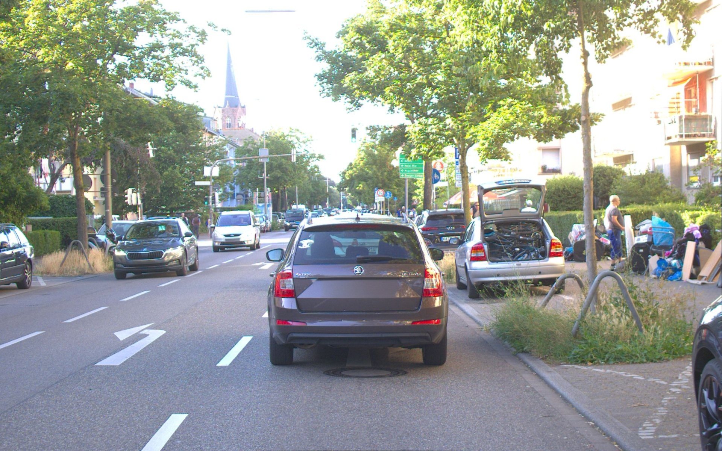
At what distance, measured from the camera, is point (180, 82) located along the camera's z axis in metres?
38.7

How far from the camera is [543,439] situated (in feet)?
28.7

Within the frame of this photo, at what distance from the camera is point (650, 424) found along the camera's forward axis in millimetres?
9162

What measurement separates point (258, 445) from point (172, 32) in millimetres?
30584

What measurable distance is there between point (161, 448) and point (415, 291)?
3.80 meters

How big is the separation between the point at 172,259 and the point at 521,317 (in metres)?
19.1

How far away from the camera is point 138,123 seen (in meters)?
39.2

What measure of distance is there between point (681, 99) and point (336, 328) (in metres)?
45.4

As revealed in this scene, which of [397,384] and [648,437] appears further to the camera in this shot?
[397,384]

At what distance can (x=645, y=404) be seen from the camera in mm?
10051

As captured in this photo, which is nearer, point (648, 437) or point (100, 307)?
point (648, 437)

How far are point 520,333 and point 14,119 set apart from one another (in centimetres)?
2212

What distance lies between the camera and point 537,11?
13.6 meters

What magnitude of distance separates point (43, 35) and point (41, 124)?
7.53 ft

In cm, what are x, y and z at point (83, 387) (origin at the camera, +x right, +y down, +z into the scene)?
(-238, 143, 1117)

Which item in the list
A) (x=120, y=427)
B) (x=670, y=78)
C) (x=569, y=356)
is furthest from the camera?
(x=670, y=78)

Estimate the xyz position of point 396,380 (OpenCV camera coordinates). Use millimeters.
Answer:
(352, 1452, 11802)

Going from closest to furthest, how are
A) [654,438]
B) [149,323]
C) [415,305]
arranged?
[654,438] → [415,305] → [149,323]

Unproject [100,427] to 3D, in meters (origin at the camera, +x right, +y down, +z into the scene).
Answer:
(-1.81, 1.45, 9.06)

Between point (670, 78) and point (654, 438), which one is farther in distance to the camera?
point (670, 78)

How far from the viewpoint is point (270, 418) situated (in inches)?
377

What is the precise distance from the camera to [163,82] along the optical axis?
3929 cm

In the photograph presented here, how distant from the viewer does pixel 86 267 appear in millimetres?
37120
